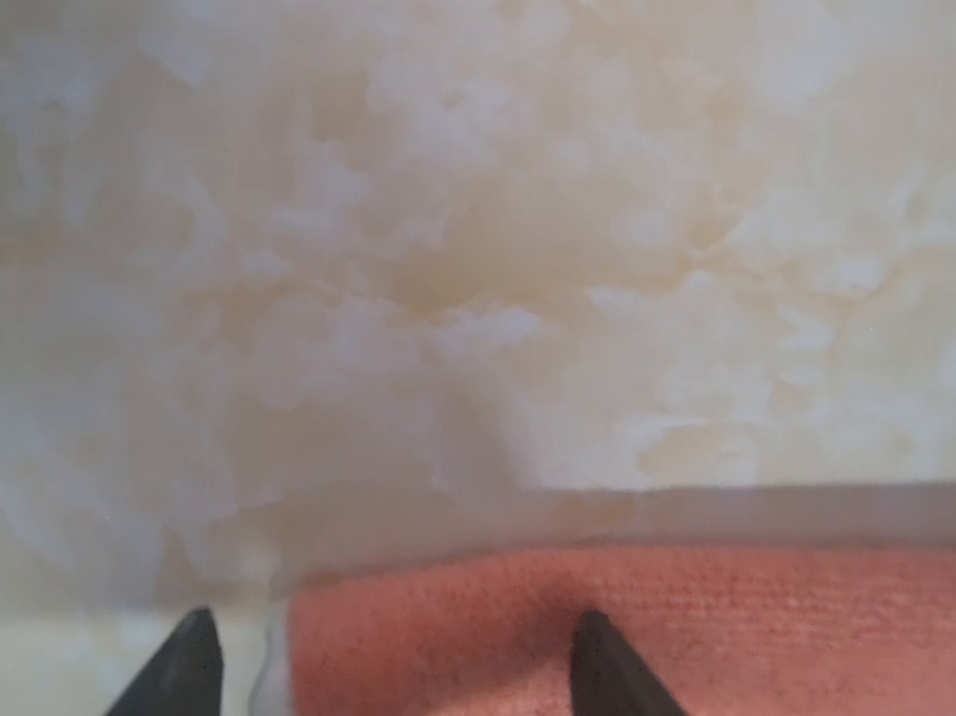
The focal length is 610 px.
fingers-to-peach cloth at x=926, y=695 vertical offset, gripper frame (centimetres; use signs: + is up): -1.5
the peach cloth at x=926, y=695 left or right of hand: right
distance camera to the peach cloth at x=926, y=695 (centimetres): 10.3
